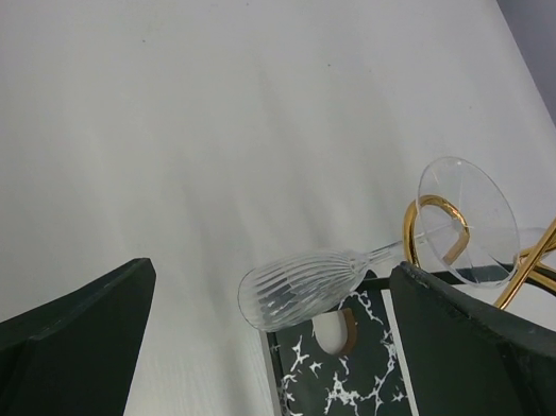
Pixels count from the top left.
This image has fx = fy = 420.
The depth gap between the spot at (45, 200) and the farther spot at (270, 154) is 0.112 metres.
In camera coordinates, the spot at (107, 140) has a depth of 0.419 metres.
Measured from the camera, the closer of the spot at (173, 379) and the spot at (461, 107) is the spot at (173, 379).
